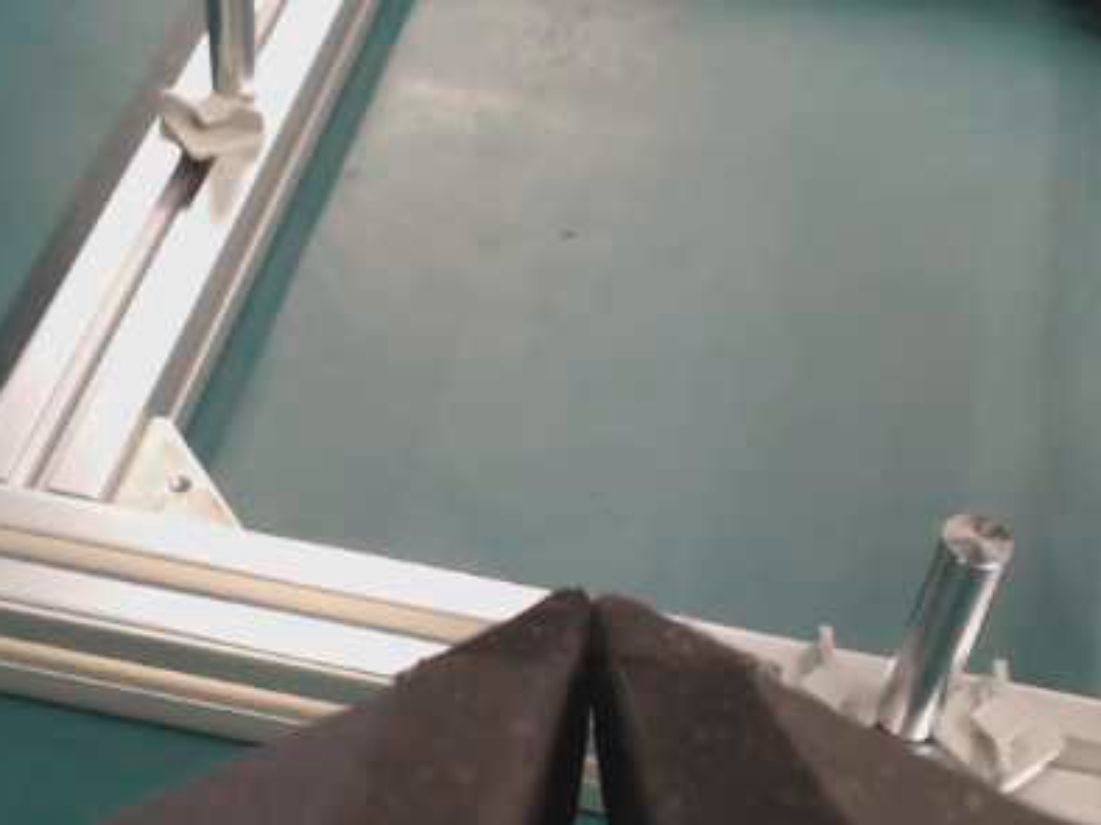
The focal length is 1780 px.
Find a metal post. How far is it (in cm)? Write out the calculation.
Position in the image: (973, 552)
Edges: (913, 616), (976, 639)
Size in the image = √((976 − 913)² + (639 − 616)²) = 67 px
Real size ≈ 1.2 cm
Depth = focal length × real size ÷ size in the image = 1780 × 1.2 ÷ 67 = 31.9 cm
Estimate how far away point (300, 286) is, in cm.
44.2
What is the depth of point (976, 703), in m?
0.340
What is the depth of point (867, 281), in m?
0.461
